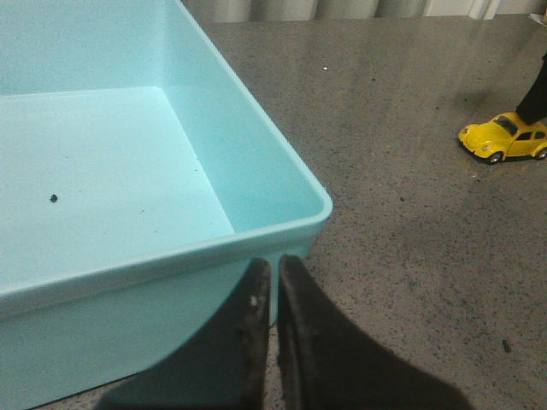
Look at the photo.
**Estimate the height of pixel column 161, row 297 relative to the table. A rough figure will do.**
73 millimetres

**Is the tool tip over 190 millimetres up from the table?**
no

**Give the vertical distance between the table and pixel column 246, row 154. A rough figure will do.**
74 millimetres

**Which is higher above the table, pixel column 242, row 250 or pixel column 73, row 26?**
pixel column 242, row 250

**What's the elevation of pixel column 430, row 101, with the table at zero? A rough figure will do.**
0 millimetres

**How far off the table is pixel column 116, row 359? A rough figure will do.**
30 millimetres

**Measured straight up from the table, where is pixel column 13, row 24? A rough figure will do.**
65 millimetres

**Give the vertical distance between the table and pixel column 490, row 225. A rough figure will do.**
0 millimetres

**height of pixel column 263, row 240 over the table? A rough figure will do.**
97 millimetres

